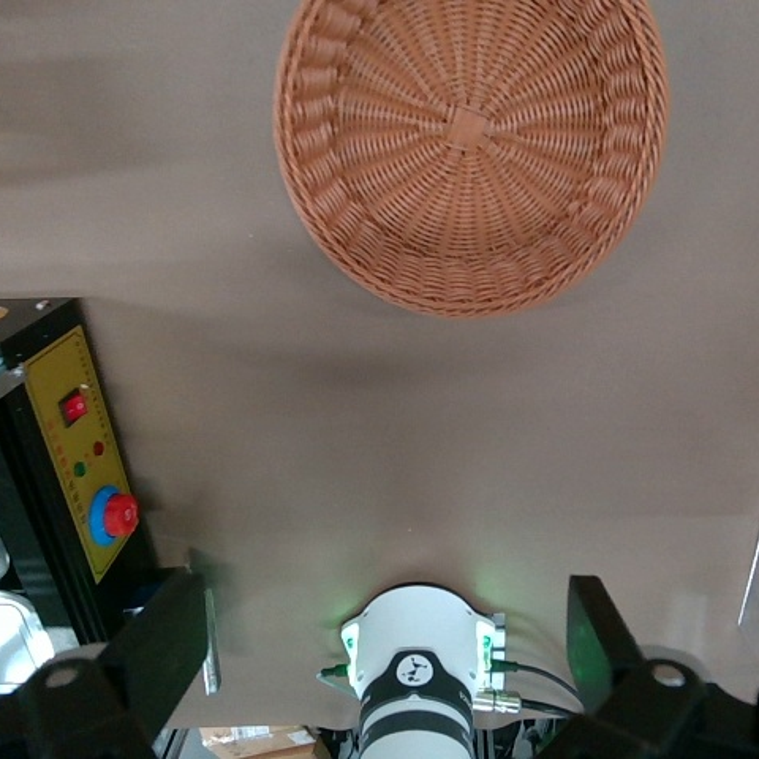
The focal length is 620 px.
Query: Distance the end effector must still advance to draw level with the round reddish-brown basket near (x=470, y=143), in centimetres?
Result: Counting only the direction the gripper points, the round reddish-brown basket near (x=470, y=143) is ahead of the jaw tips by 37.1 cm.
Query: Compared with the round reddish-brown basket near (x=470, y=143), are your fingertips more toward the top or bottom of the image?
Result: The fingertips are nearer the bottom of the image than the round reddish-brown basket near (x=470, y=143).
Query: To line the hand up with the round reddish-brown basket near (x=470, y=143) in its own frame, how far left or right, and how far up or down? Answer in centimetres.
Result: To line the gripper up with the round reddish-brown basket near (x=470, y=143) in its own frame, it should move 4.1 cm right and 19.3 cm up.
